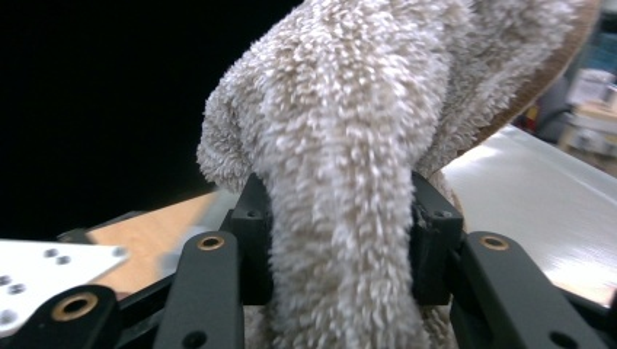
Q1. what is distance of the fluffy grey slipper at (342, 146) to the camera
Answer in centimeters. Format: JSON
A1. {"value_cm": 7.5}

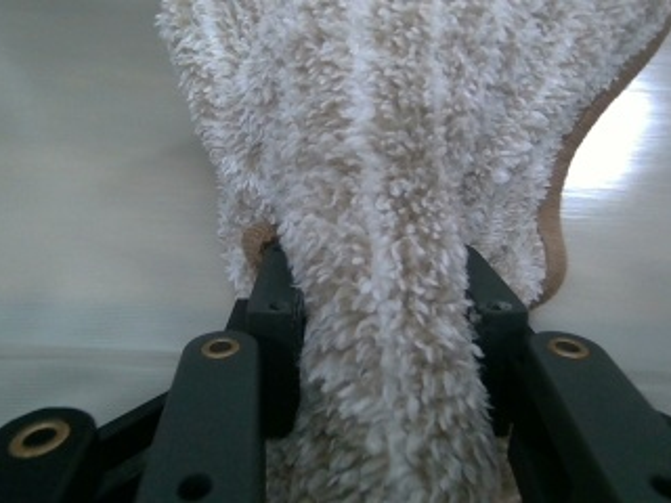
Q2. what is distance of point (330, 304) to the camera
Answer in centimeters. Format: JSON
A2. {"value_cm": 7.4}

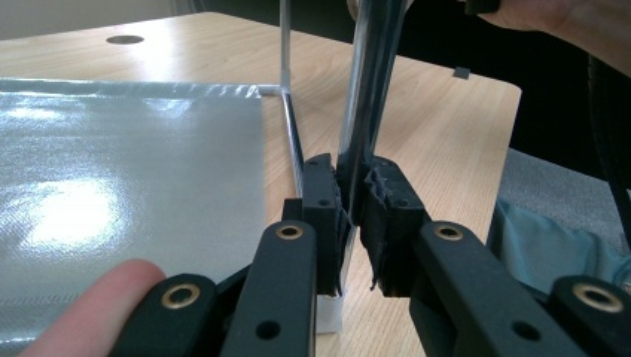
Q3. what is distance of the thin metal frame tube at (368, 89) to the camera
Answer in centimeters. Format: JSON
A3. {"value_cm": 8.1}

